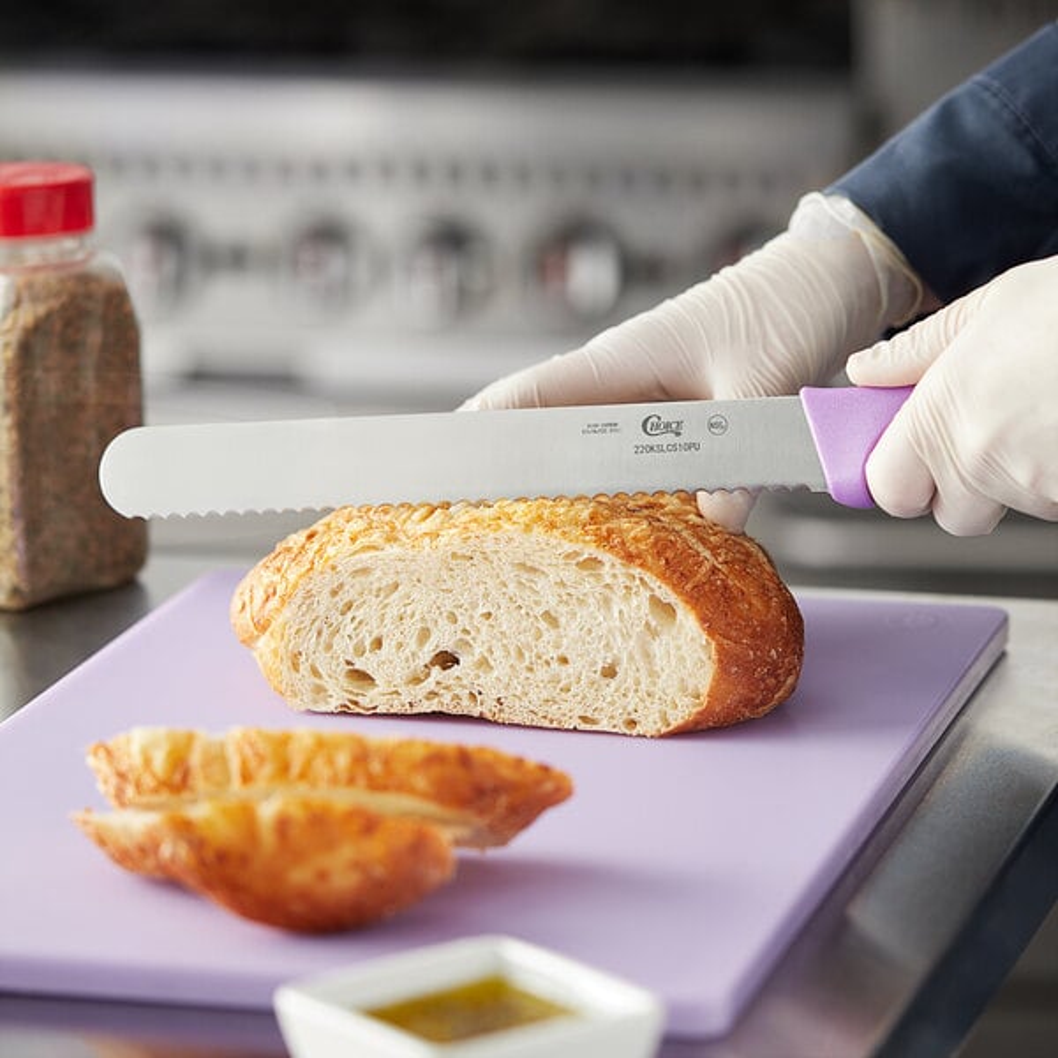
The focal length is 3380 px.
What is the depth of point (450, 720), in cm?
119.8
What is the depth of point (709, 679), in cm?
116.4
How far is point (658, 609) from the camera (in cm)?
118.9
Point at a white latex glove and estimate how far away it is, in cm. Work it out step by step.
Location: (741, 328)
Endpoints: (462, 406), (903, 261)
Size in pixels = √((903 − 462)² + (406 − 261)²) = 464 px
Real size ≈ 18.3 cm
Distance = focal length × real size / size in pixels = 3380 × 18.3 / 464 = 133.3 cm
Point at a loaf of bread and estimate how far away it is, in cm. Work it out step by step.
Location: (528, 616)
Endpoints: (231, 605), (803, 626)
Size in pixels = √((803 − 231)² + (626 − 605)²) = 572 px
Real size ≈ 20.2 cm
Distance = focal length × real size / size in pixels = 3380 × 20.2 / 572 = 119.4 cm
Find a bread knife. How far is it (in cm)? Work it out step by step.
Location: (501, 457)
Endpoints: (99, 471), (889, 422)
Size in pixels = √((889 − 99)² + (471 − 422)²) = 792 px
Real size ≈ 27.6 cm
Distance = focal length × real size / size in pixels = 3380 × 27.6 / 792 = 117.8 cm
